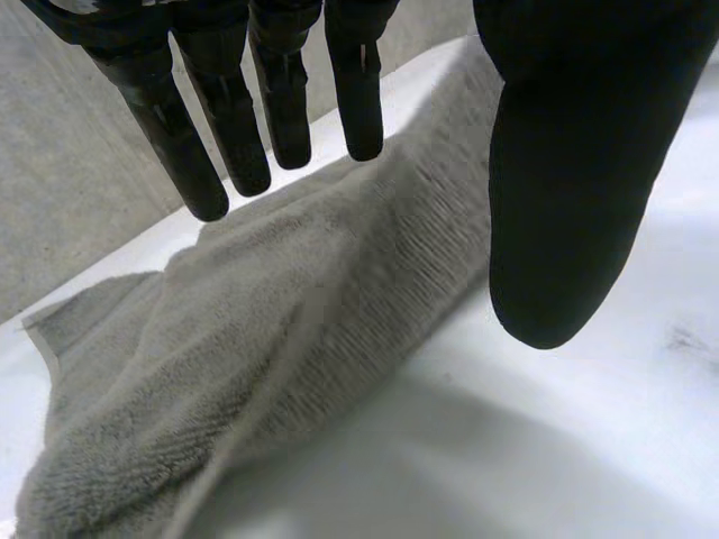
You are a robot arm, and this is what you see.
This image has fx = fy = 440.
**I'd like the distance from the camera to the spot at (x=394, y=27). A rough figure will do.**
35 in

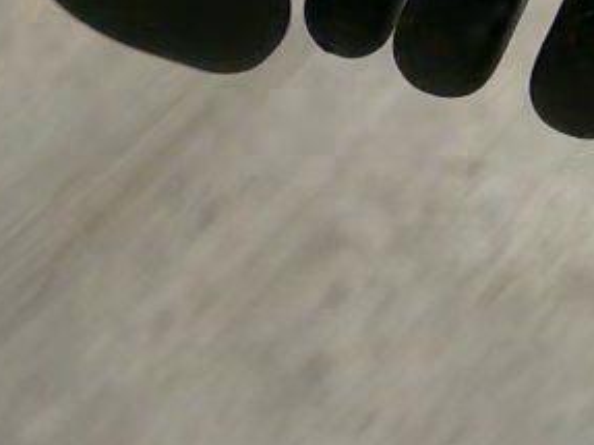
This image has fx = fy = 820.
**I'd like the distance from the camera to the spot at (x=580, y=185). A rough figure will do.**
22 in

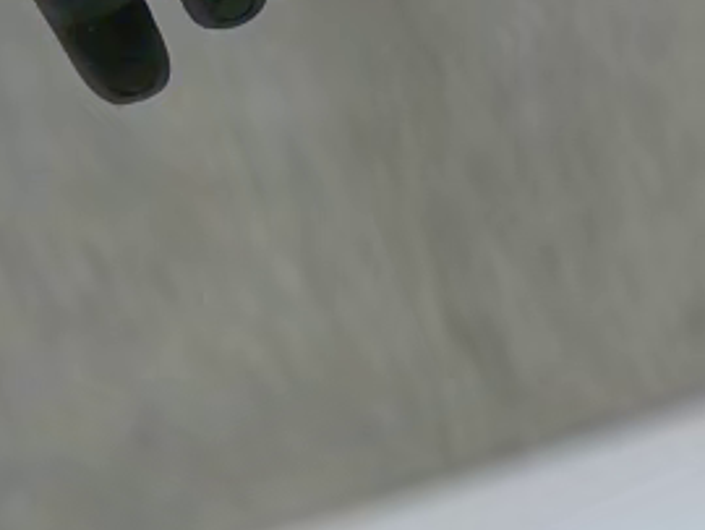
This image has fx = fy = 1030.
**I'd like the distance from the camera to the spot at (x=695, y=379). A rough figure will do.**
31 in

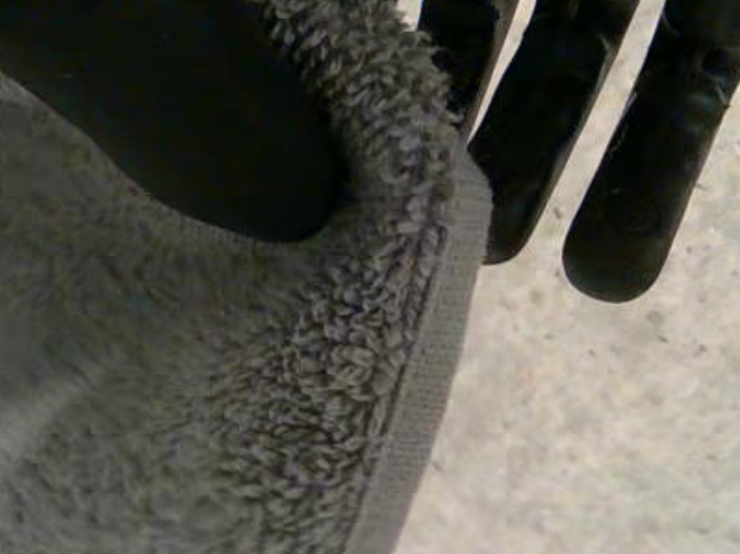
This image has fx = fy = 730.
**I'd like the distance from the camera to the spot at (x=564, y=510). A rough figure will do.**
25 in

